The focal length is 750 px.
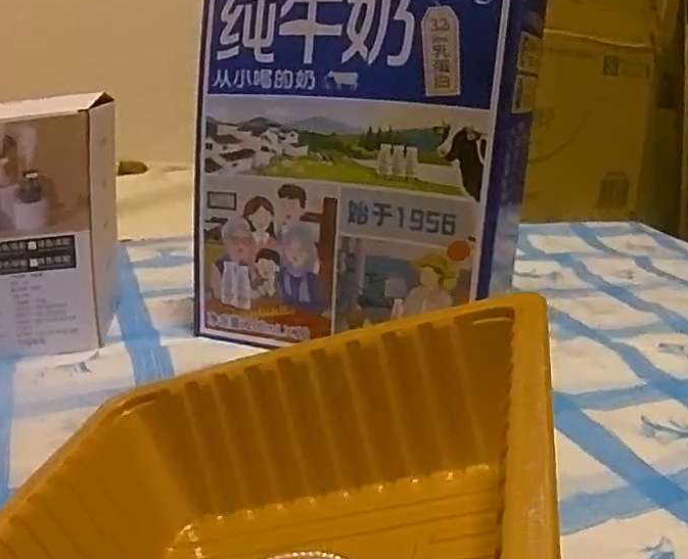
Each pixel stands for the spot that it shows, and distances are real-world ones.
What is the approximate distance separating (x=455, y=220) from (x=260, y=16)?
0.660 feet

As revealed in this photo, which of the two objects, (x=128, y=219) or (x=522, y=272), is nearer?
(x=522, y=272)

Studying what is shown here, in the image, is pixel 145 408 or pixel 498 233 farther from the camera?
pixel 498 233

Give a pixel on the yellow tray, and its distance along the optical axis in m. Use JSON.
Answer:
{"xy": [325, 422], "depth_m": 0.310}

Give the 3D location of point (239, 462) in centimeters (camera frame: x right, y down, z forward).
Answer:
(-4.6, 7.7, 32.2)

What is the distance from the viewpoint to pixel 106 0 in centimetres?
127.0

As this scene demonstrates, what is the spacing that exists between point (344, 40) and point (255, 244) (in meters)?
0.16

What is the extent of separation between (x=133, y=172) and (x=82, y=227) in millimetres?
829

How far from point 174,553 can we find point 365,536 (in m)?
0.09

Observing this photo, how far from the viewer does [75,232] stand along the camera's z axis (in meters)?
0.55

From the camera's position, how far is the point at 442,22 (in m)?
0.47

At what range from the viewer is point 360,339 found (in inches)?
11.93

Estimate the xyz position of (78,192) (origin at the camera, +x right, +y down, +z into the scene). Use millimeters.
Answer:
(-195, -71, 538)

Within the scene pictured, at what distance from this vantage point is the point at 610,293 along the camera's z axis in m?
0.74

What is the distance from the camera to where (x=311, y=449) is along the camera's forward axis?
0.31m

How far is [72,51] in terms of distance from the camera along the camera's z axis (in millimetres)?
1275

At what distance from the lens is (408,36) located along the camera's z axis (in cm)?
48.0

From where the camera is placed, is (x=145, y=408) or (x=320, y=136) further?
(x=320, y=136)
